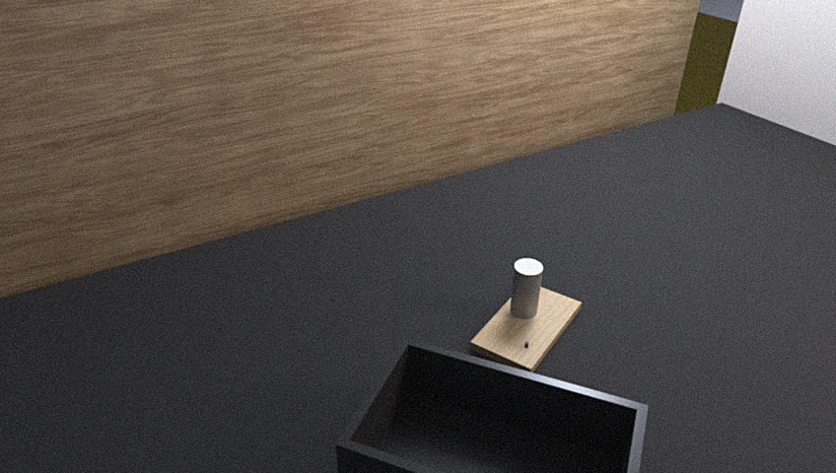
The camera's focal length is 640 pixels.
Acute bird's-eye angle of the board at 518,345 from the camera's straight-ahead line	35°
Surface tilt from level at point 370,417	89°
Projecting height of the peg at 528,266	6.6 centimeters
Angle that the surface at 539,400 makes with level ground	90°
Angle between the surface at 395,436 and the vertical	90°
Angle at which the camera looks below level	33°
